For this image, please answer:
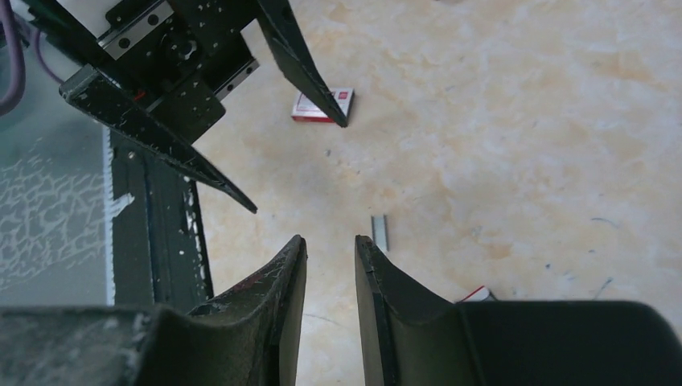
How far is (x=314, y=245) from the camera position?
13.77 inches

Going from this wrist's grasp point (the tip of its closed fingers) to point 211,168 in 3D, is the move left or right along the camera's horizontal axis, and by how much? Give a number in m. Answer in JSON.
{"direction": "left", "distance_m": 0.077}

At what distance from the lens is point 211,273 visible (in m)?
0.38

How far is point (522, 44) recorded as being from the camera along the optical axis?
1.168 feet

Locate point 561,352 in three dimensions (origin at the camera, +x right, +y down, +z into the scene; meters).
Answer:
(0.020, 0.014, 0.032)

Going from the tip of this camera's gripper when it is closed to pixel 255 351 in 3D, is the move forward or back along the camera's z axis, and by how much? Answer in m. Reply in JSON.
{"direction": "back", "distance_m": 0.088}

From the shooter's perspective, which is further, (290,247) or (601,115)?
(601,115)

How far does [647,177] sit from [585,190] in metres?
0.04

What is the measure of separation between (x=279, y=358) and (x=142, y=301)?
1.206 feet

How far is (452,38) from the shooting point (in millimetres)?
385

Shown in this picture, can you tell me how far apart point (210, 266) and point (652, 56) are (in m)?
0.48

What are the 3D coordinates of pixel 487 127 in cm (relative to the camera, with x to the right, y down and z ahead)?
(14.2, -6.6, 33.7)

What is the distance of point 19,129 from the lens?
0.57 m

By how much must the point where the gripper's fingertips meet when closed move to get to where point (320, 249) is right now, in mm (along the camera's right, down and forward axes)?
(-17, 33, 197)

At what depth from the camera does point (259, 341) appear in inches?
2.55

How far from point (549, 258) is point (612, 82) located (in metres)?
0.18

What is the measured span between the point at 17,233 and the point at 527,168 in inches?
25.53

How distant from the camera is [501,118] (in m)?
0.34

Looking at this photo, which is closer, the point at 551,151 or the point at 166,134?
the point at 166,134

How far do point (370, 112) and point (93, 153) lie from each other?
40.2 centimetres

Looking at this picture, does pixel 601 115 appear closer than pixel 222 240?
Yes

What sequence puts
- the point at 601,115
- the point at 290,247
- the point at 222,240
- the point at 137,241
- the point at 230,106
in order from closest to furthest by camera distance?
the point at 290,247 < the point at 601,115 < the point at 222,240 < the point at 137,241 < the point at 230,106

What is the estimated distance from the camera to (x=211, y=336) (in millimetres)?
43

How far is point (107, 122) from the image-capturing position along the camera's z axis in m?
0.19

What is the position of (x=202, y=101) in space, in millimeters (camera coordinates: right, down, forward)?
(-97, -66, 242)

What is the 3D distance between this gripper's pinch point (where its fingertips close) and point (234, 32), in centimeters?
15.8

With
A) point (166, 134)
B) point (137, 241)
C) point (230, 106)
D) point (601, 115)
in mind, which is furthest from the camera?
point (230, 106)
